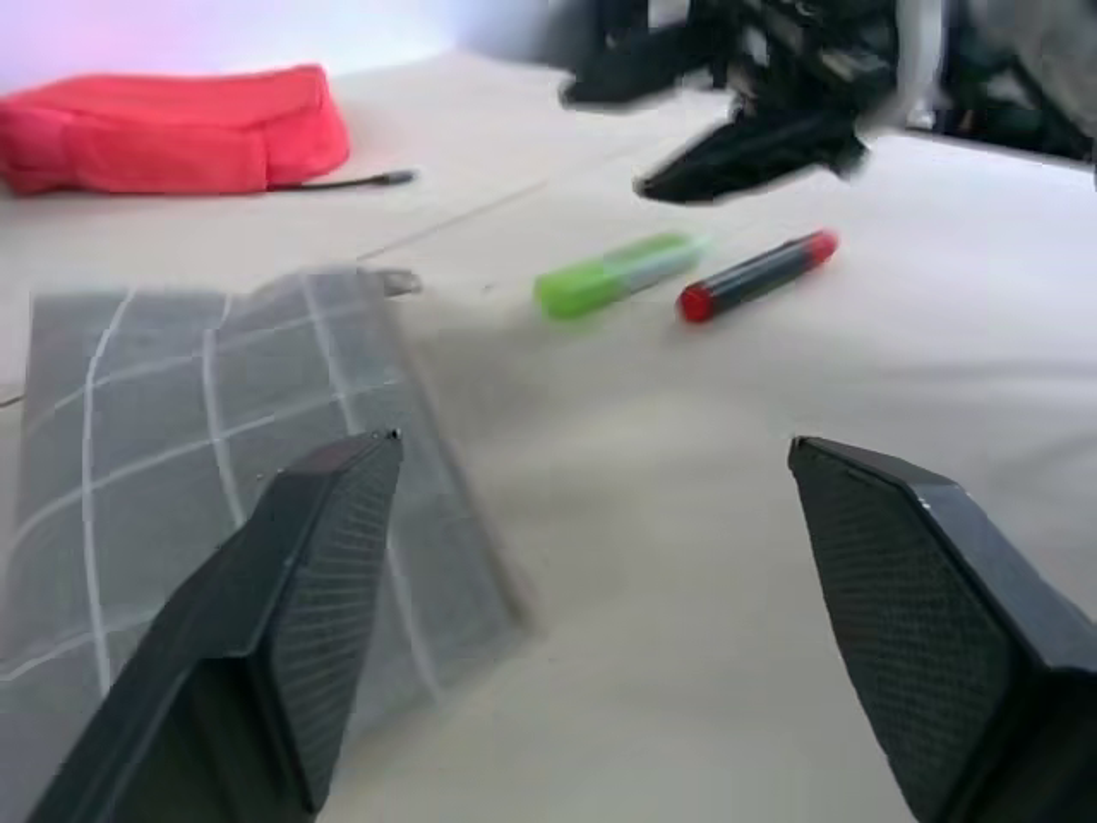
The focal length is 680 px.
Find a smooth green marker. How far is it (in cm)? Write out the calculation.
Pixel: (576, 290)
Edges: (613, 253), (627, 294)
Apparent span = sqrt((627 - 613)^2 + (294 - 253)^2) = 43 px
Real span ≈ 2.2 cm
Depth = focal length * real span / apparent span = 680 * 2.2 / 43 = 34.8 cm
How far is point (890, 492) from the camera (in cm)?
7.7
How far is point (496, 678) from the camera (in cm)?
16.3
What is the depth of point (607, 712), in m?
0.159
